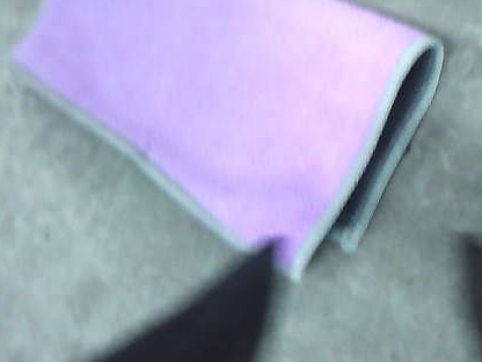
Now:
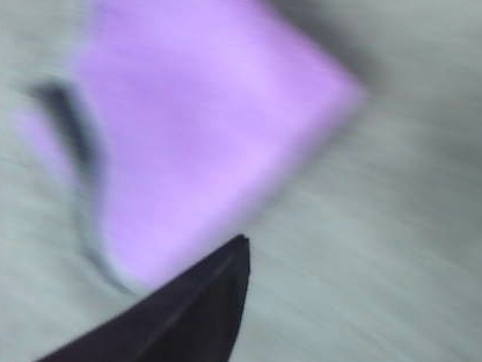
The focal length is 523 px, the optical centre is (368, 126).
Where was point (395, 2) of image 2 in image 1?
out of view
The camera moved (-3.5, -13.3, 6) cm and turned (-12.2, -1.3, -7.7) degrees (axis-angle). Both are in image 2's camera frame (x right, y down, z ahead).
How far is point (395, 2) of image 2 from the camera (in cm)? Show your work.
Match in image 1: out of view, so can't triangulate
Depth by eye ≈ 20.2 cm
